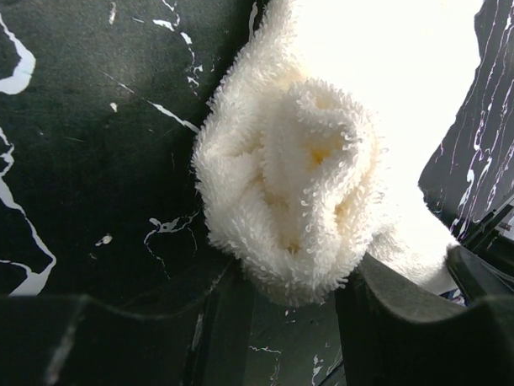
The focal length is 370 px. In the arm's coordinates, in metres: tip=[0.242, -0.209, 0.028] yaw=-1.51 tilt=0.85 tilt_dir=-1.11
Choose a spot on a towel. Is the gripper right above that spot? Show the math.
Towel: at (338, 99)
Where the gripper would land: (271, 218)
Gap right in the image: about -0.006 m, after correcting for the viewing angle (in raw pixels, the point is right of the landing spot)
Gap up in the image: about 0.063 m
Image right, in the arm's axes = (cos(yaw), sin(yaw)) = (cos(-1.51), sin(-1.51)) = (0.061, -0.998)
Image up, in the arm's axes = (-sin(yaw), cos(yaw)) = (0.998, 0.061)
Move = gap right * image right + gap up * image up = -0.006 * (0.061, -0.998) + 0.063 * (0.998, 0.061) = (0.063, 0.010) m
Goal = tip + move = (0.242, -0.209) + (0.063, 0.010) = (0.305, -0.199) m
Distance to move = sqrt(0.063^2 + 0.010^2) = 0.064 m
Lined up (within 0.02 m)? 0.064 >= 0.02, so no
